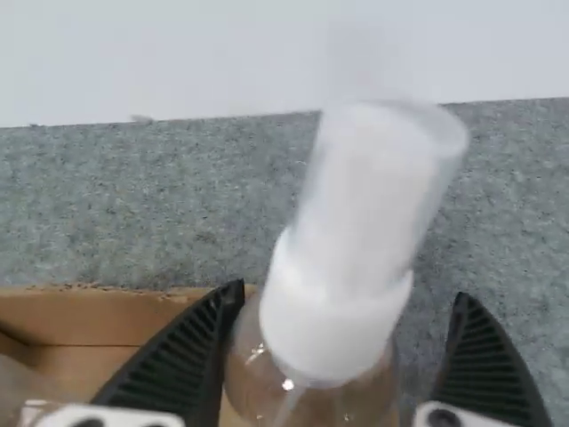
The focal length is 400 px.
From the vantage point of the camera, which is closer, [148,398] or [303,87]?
[148,398]

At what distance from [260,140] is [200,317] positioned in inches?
11.81

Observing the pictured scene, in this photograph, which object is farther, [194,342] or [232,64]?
[232,64]

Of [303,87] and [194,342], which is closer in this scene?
[194,342]

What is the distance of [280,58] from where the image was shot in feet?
1.240

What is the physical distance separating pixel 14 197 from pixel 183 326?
344 millimetres

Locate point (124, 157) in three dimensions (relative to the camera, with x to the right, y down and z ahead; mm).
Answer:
(-161, -55, 385)

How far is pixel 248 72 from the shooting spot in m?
0.388

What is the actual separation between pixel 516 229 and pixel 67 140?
1.337 ft

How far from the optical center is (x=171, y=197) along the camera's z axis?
1.164 ft

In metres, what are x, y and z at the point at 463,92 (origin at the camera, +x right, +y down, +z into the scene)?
(0.170, -0.121, 0.400)

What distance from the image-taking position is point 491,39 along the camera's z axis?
1.170 ft

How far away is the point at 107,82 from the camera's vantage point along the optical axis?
38.2 centimetres

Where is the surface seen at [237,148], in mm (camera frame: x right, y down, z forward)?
(-52, -63, 385)

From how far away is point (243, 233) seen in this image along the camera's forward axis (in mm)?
321

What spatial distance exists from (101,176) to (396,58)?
11.57 inches

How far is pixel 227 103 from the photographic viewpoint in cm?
41.2

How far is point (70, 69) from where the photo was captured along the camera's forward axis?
370 millimetres

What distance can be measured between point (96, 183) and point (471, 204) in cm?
32.2

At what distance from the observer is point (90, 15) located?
13.10 inches

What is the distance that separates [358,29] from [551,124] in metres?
0.189
